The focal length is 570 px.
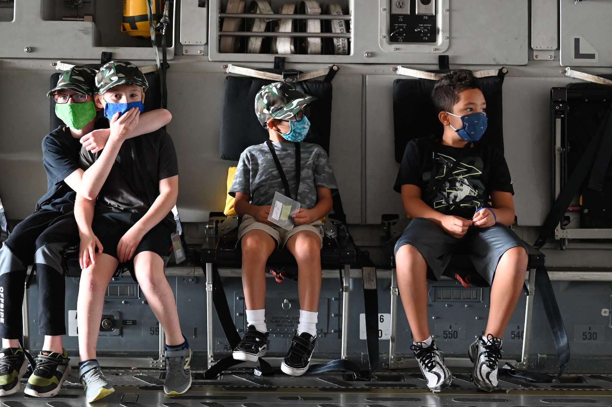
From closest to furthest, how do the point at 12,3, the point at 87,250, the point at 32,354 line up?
the point at 87,250
the point at 32,354
the point at 12,3

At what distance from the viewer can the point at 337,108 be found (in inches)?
138

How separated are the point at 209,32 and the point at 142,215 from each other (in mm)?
1350

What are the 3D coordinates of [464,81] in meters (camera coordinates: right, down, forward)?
(0.85, -0.65, 3.08)

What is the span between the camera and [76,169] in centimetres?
269

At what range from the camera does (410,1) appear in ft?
11.6

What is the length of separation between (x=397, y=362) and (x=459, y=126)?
127cm

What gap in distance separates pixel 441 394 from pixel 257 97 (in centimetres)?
175

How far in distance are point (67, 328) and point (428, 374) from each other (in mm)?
1873

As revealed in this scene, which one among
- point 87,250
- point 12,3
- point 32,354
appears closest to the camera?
point 87,250

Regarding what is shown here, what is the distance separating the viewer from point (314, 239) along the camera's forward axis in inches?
107

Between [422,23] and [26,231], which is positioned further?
[422,23]

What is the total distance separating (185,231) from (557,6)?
106 inches

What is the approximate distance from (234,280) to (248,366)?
1.51 ft

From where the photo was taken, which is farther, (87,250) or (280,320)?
(280,320)

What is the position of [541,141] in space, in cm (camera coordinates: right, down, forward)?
(145, -38, 356)

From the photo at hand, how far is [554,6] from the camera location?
3561 millimetres

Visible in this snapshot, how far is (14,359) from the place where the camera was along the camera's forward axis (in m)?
2.41

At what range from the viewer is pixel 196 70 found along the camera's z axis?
3481mm

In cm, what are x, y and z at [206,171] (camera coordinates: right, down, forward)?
(-61, -19, 348)

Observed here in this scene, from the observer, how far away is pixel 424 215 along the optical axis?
291cm

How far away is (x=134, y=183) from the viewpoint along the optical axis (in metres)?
2.76

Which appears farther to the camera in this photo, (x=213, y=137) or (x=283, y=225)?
(x=213, y=137)
